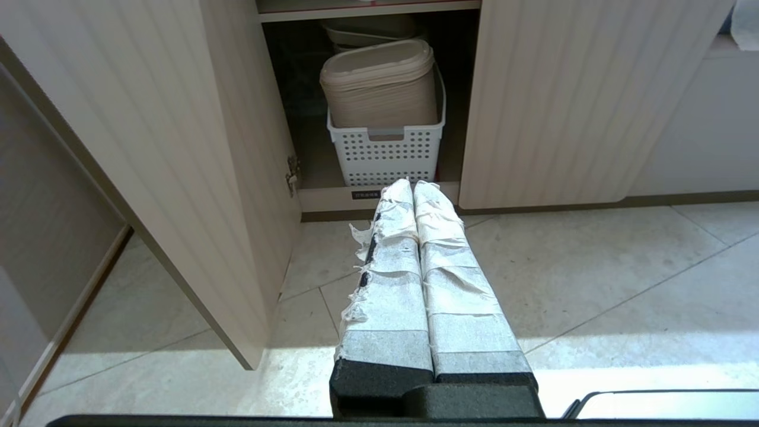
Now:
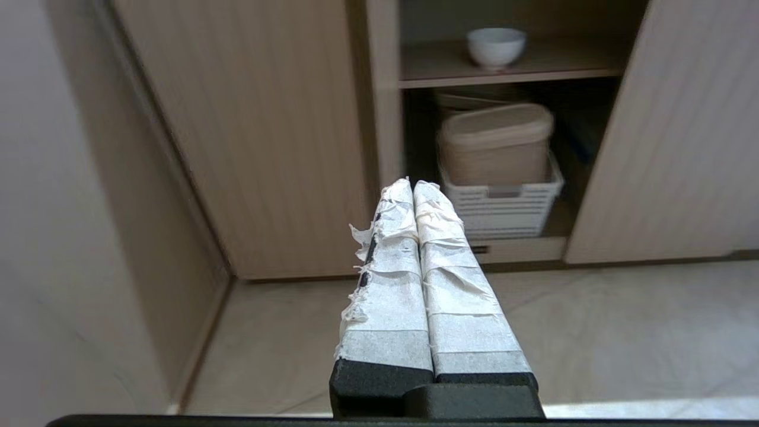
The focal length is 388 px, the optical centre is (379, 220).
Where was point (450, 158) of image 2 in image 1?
[329, 98]
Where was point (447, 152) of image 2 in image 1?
[326, 92]
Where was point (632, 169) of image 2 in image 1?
[509, 110]
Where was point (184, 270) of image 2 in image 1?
[61, 214]
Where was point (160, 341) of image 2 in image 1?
[26, 283]
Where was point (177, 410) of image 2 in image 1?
[54, 349]
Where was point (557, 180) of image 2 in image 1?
[442, 121]
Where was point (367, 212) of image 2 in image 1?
[245, 155]
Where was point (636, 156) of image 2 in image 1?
[511, 96]
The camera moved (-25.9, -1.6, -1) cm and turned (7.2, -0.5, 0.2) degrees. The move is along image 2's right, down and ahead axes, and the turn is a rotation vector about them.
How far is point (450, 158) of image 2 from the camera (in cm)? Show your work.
Same point in image 1: (329, 98)
Lens distortion: small
With the camera's turn undone = (329, 98) rotated by (-7.2, 0.5, -0.2) degrees = (334, 150)
Parallax in x = 334 - 450 = -116 px
Pixels from centre = 334 - 379 = -45 px
Depth = (focal length × move right - pixels from centre × move ahead) / parallax = (388 × (-25.9) - (-45) × (-1)) / (-116) = (-10049.2 - 45) / (-116) = -10094.2 / (-116) = 87.0 cm
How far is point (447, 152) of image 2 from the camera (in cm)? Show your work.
Same point in image 1: (326, 92)
Lens distortion: small
With the camera's turn undone = (326, 92) rotated by (-7.2, 0.5, -0.2) degrees = (331, 144)
Parallax in x = 331 - 447 = -116 px
Pixels from centre = 331 - 379 = -48 px
Depth = (focal length × move right - pixels from centre × move ahead) / parallax = (388 × (-25.9) - (-48) × (-1)) / (-116) = (-10049.2 - 48) / (-116) = -10097.2 / (-116) = 87.0 cm
